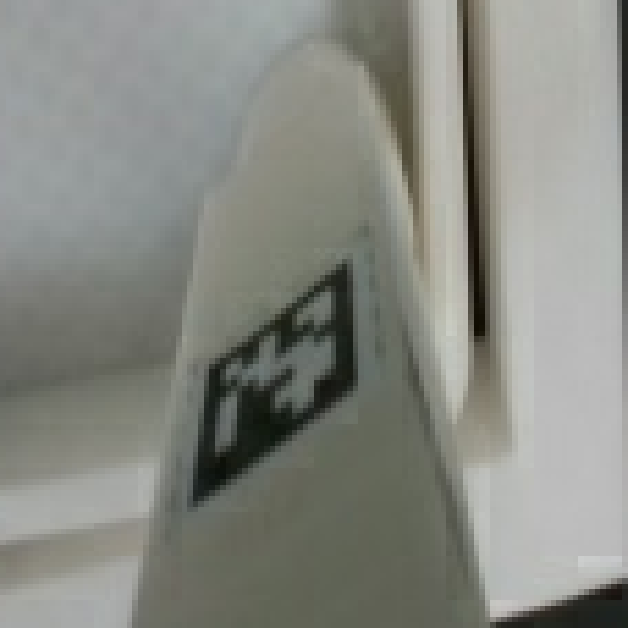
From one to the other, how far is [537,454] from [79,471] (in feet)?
0.288

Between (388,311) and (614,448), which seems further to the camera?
(614,448)

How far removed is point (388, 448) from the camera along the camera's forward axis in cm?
8.5

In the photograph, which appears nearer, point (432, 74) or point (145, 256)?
point (432, 74)

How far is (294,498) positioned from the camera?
86mm

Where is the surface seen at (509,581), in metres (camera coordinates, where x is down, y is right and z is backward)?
(0.029, 0.037, -0.169)

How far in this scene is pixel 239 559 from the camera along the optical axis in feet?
0.277

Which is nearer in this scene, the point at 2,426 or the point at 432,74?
the point at 432,74

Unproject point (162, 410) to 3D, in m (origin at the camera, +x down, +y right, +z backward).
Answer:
(0.011, -0.031, -0.176)

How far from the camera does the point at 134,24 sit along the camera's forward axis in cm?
16.9

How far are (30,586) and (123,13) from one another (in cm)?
6.6

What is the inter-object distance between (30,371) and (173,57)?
0.165ft

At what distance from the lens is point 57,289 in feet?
0.593

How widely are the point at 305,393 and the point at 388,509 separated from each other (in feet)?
0.065

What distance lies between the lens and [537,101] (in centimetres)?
14.9

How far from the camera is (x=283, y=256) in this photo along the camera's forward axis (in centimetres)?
12.0

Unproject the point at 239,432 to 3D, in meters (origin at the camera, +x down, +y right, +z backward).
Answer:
(0.008, -0.008, -0.099)

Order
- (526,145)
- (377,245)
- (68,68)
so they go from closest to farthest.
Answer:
(377,245) < (526,145) < (68,68)

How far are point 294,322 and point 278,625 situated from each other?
0.035 m

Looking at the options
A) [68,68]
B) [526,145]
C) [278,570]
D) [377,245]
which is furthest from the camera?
[68,68]

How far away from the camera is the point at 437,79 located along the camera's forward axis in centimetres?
15.3

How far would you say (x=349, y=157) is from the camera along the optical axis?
5.22 inches

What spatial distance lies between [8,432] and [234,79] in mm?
62
